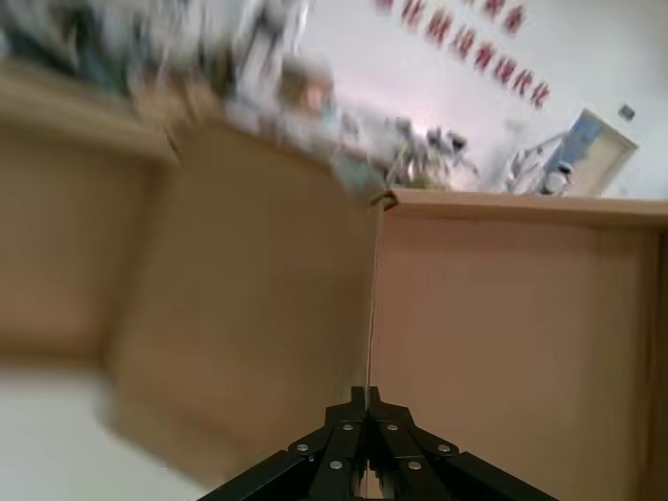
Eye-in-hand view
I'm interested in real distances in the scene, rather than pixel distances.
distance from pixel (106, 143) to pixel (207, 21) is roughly 2859 millimeters
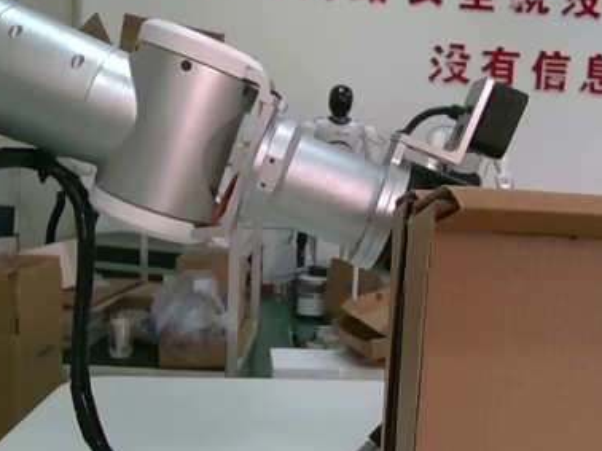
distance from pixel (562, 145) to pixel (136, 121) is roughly 4558 millimeters
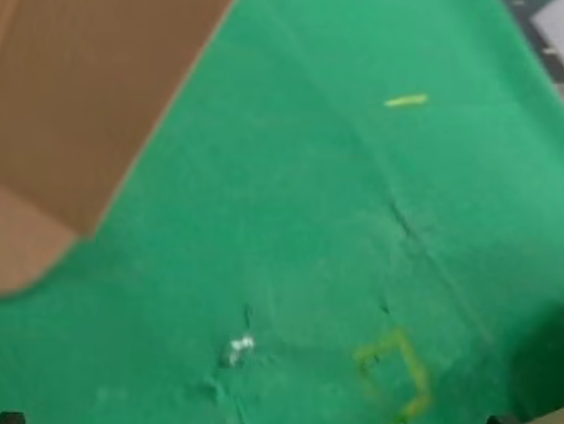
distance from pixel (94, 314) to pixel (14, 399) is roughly 41 millimeters
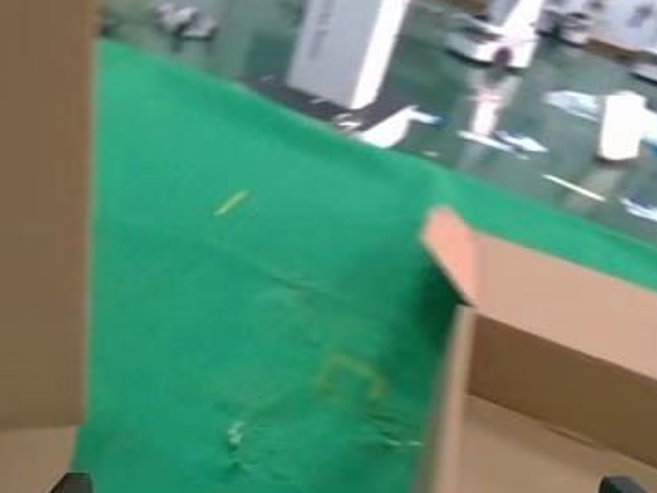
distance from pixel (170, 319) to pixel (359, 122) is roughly 2098 millimeters
